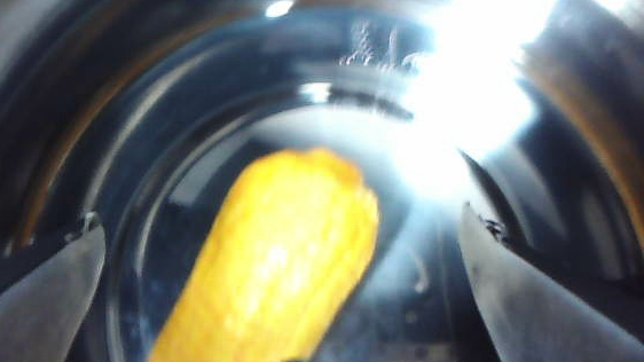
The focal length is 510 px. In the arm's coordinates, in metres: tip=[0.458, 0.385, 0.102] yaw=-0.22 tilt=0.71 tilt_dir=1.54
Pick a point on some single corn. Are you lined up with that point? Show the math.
Single corn: at (272, 281)
Where the gripper would land, going straight down: (286, 228)
Error right in the image ≈ -0.002 m
Error up in the image ≈ -0.014 m
Image right, in the arm's axes = (cos(yaw), sin(yaw)) = (cos(-0.22), sin(-0.22)) = (0.976, -0.218)
Image up, in the arm's axes = (-sin(yaw), cos(yaw)) = (0.218, 0.976)
Move = error right * image right + error up * image up = -0.002 * (0.976, -0.218) + (-0.014) * (0.218, 0.976) = (-0.005, -0.013) m
New position = tip + move = (0.458, 0.385) + (-0.005, -0.013) = (0.453, 0.372) m
Distance to move = sqrt((-0.005)^2 + (-0.013)^2) = 0.014 m
Lined up (within 0.02 m)? 0.014 < 0.02, so yes
